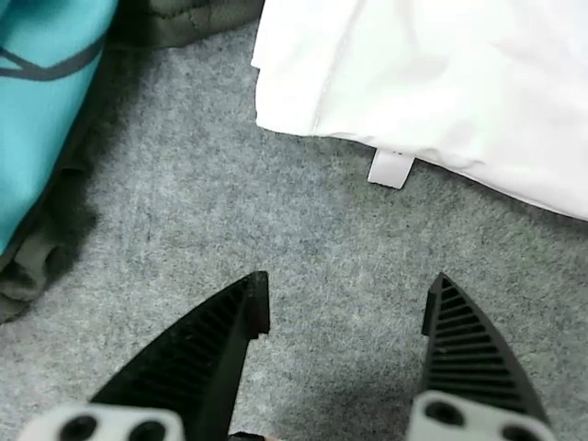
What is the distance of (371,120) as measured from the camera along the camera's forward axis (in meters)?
0.149

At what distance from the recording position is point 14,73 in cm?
12.7

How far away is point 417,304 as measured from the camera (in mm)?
188

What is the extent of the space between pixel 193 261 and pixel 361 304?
78 mm

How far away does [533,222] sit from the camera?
177 millimetres

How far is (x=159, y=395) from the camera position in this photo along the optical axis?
0.084 meters

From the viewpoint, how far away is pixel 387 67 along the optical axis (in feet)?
0.465

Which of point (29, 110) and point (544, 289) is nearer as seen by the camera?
point (29, 110)

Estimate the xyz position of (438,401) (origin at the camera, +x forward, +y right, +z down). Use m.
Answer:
(0.070, 0.026, 0.031)

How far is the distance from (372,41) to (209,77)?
0.063 metres

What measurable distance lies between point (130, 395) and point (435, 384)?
5.9 cm

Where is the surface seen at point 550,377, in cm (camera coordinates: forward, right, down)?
(19.7, 12.6, 7.6)

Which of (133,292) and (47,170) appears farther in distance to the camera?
(133,292)

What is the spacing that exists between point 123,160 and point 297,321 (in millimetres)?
103

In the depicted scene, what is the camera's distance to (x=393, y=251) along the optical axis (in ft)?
0.596

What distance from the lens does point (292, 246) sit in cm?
18.2

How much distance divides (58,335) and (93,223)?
0.205ft

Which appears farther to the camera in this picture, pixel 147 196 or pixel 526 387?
pixel 147 196

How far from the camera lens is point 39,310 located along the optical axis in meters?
0.198

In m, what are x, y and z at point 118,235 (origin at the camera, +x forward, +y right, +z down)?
(0.184, -0.073, 0.009)

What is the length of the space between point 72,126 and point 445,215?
0.148 meters

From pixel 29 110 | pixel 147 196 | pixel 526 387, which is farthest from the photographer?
pixel 147 196

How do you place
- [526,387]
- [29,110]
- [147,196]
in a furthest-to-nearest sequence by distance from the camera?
1. [147,196]
2. [29,110]
3. [526,387]
